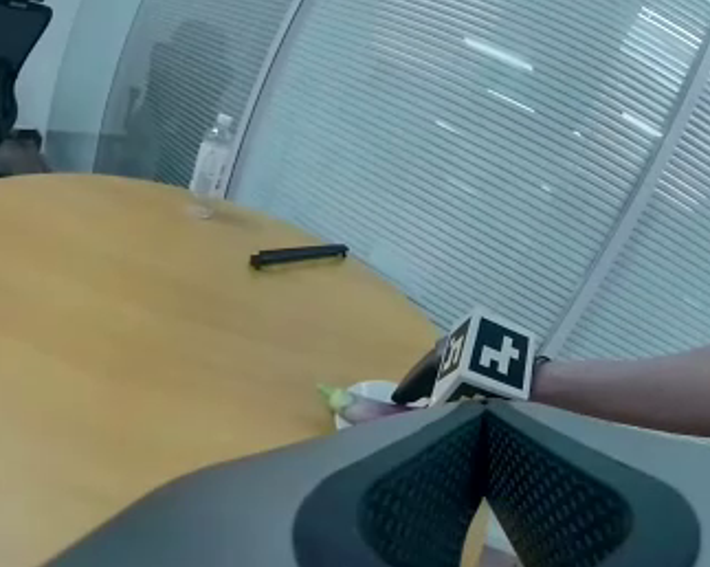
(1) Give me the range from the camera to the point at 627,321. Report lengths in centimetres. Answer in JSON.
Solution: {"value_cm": 60.0}
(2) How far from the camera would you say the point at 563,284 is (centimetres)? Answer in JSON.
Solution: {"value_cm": 66.7}
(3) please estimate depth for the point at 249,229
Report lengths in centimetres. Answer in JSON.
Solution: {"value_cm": 81.9}
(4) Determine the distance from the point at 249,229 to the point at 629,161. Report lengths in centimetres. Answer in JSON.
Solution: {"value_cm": 89.6}
